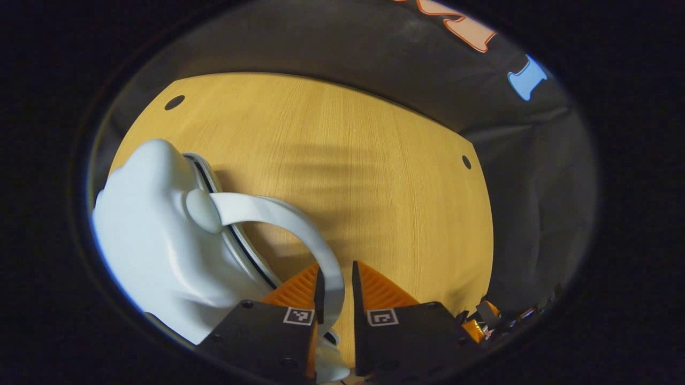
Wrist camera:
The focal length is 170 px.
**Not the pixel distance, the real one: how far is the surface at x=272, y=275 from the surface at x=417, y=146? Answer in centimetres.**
The estimated distance from the surface at x=417, y=146 to the surface at x=272, y=275 is 40.9 cm.

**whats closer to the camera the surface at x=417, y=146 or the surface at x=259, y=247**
The nearer to the camera, of the surface at x=417, y=146 and the surface at x=259, y=247, is the surface at x=259, y=247.

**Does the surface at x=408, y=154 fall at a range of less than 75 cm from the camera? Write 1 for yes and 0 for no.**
1

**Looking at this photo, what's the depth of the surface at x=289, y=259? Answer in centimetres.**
Along the camera's viewing axis, the surface at x=289, y=259 is 20.4 cm out.

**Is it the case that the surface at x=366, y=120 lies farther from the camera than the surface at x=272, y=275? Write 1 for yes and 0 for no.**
1

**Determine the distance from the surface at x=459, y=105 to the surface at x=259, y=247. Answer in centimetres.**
From the surface at x=459, y=105 to the surface at x=259, y=247 it is 61.6 cm.

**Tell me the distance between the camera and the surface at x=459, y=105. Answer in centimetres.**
From the look of it, the surface at x=459, y=105 is 35.3 cm from the camera.

